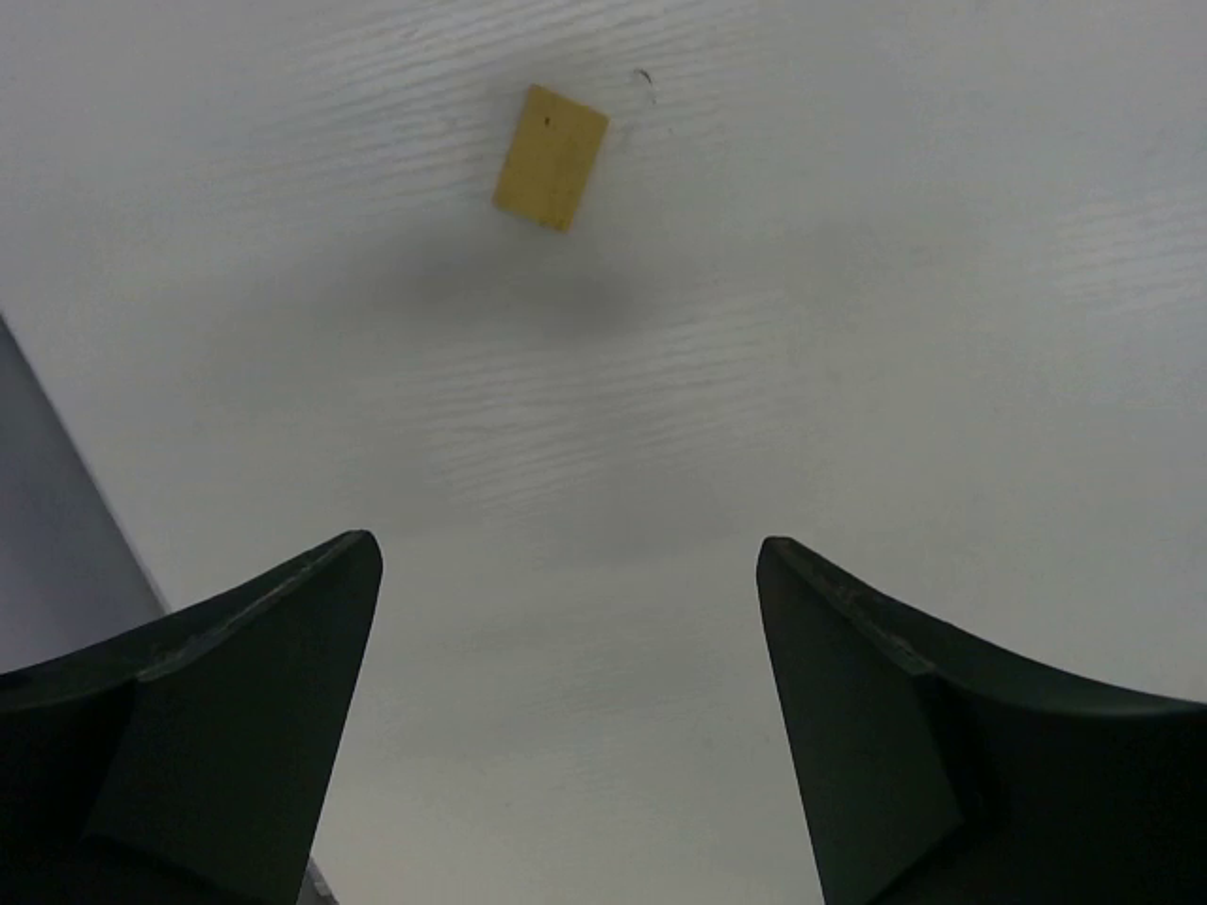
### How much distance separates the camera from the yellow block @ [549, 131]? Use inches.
7.7 in

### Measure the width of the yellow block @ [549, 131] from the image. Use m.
0.022 m

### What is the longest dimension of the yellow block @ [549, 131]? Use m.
0.033 m

